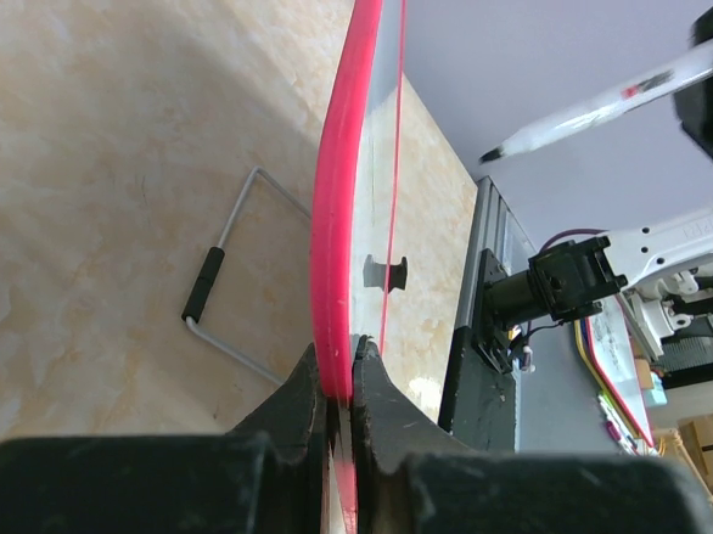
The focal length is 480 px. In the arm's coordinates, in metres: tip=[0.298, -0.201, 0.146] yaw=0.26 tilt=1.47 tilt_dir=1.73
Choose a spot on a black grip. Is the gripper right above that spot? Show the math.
Black grip: pixel (203, 284)
Spot straight below the gripper: (147, 434)
Offset right in the image ~ 0.012 m
Offset up in the image ~ 0.090 m
Image right, in the arm's axes = (cos(yaw), sin(yaw)) = (cos(0.26), sin(0.26)) = (0.966, 0.257)
Image up, in the arm's axes = (-sin(yaw), cos(yaw)) = (-0.257, 0.966)
Move = offset right * image right + offset up * image up = 0.012 * (0.966, 0.257) + 0.090 * (-0.257, 0.966) = (-0.012, 0.090) m
Target = tip + move = (0.298, -0.201) + (-0.012, 0.090) = (0.286, -0.111) m
Distance to move = sqrt((-0.012)**2 + 0.090**2) = 0.091 m
Lined up (within 0.02 m)? 0.091 >= 0.02, so no
